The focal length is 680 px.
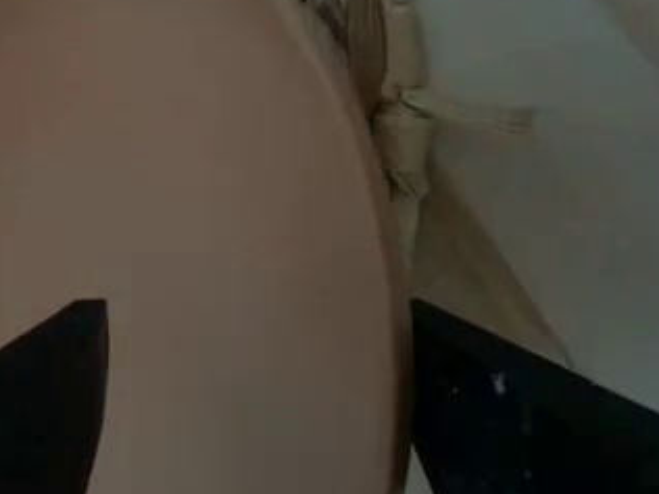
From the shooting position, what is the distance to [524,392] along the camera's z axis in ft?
0.258

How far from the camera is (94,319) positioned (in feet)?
0.305

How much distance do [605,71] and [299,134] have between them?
0.066 meters

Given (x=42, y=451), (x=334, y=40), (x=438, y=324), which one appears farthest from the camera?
(x=334, y=40)

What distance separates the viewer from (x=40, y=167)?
6.74 inches

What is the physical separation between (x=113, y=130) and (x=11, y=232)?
0.162ft

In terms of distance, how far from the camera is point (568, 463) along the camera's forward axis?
72mm

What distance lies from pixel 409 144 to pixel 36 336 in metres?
0.089

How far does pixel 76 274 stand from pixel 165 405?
0.042 m

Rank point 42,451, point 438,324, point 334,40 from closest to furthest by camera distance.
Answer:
point 42,451 < point 438,324 < point 334,40

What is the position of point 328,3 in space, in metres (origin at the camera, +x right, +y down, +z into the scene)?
(-0.001, -0.054, 0.150)

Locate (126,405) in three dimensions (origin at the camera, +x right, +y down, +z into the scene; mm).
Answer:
(-51, 40, 166)

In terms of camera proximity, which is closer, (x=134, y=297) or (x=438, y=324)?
(x=438, y=324)

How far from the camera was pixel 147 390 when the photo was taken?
0.535 ft

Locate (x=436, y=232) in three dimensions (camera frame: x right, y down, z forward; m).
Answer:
(0.023, -0.004, 0.161)

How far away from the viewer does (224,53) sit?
0.456 ft

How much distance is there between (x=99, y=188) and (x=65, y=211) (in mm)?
14

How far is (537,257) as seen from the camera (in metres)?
0.156

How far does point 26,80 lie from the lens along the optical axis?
0.549 ft

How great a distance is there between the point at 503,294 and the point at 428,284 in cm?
1.6

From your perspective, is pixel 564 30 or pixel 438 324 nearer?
pixel 438 324

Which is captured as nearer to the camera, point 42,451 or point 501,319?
point 42,451

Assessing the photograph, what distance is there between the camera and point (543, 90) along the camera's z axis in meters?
0.154
